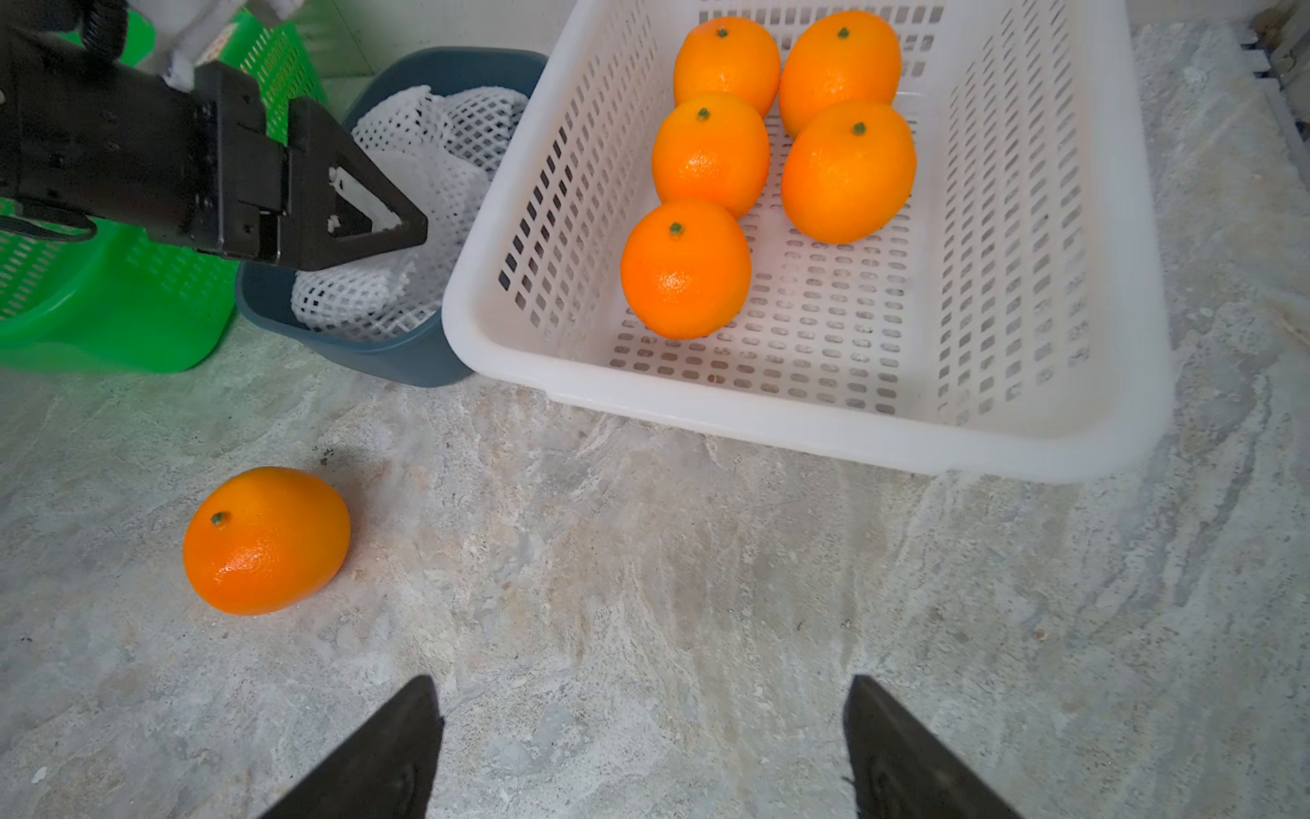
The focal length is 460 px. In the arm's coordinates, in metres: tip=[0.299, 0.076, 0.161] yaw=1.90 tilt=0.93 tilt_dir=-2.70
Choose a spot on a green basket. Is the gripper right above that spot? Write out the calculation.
Green basket: at (120, 302)
Spot straight below the gripper: (682, 685)
Error right in the image ~ -0.347 m
Error up in the image ~ 0.204 m
Image right, in the arm's axes = (cos(yaw), sin(yaw)) = (cos(1.90), sin(1.90)) = (-0.323, 0.946)
Image up, in the arm's axes = (-sin(yaw), cos(yaw)) = (-0.946, -0.323)
Move = error right * image right + error up * image up = -0.347 * (-0.323, 0.946) + 0.204 * (-0.946, -0.323) = (-0.081, -0.394) m
Target = tip + move = (0.299, 0.076) + (-0.081, -0.394) = (0.218, -0.318) m
Length of the move = sqrt((-0.081)**2 + (-0.394)**2) = 0.402 m
Lined up (within 0.02 m)? 0.402 >= 0.02, so no
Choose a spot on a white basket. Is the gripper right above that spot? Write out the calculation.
White basket: at (966, 342)
Spot straight below the gripper: (682, 685)
Error right in the image ~ 0.156 m
Error up in the image ~ 0.150 m
Image right, in the arm's axes = (cos(yaw), sin(yaw)) = (cos(1.90), sin(1.90)) = (-0.323, 0.946)
Image up, in the arm's axes = (-sin(yaw), cos(yaw)) = (-0.946, -0.323)
Move = error right * image right + error up * image up = 0.156 * (-0.323, 0.946) + 0.150 * (-0.946, -0.323) = (-0.192, 0.099) m
Target = tip + move = (0.299, 0.076) + (-0.192, 0.099) = (0.107, 0.175) m
Length of the move = sqrt((-0.192)**2 + 0.099**2) = 0.216 m
Lined up (within 0.02 m)? 0.216 >= 0.02, so no
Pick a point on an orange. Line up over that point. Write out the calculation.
Orange: at (266, 544)
Spot straight below the gripper: (682, 685)
Error right in the image ~ -0.210 m
Error up in the image ~ 0.060 m
Image right, in the arm's axes = (cos(yaw), sin(yaw)) = (cos(1.90), sin(1.90)) = (-0.323, 0.946)
Image up, in the arm's axes = (-sin(yaw), cos(yaw)) = (-0.946, -0.323)
Move = error right * image right + error up * image up = -0.210 * (-0.323, 0.946) + 0.060 * (-0.946, -0.323) = (0.011, -0.218) m
Target = tip + move = (0.299, 0.076) + (0.011, -0.218) = (0.310, -0.142) m
Length of the move = sqrt(0.011**2 + (-0.218)**2) = 0.218 m
Lined up before moving (within 0.02 m)? 0.218 >= 0.02, so no
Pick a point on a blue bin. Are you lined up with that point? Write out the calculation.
Blue bin: at (416, 360)
Spot straight below the gripper: (682, 685)
Error right in the image ~ -0.150 m
Error up in the image ~ 0.162 m
Image right, in the arm's axes = (cos(yaw), sin(yaw)) = (cos(1.90), sin(1.90)) = (-0.323, 0.946)
Image up, in the arm's axes = (-sin(yaw), cos(yaw)) = (-0.946, -0.323)
Move = error right * image right + error up * image up = -0.150 * (-0.323, 0.946) + 0.162 * (-0.946, -0.323) = (-0.105, -0.194) m
Target = tip + move = (0.299, 0.076) + (-0.105, -0.194) = (0.194, -0.118) m
Length of the move = sqrt((-0.105)**2 + (-0.194)**2) = 0.221 m
Lined up (within 0.02 m)? 0.221 >= 0.02, so no
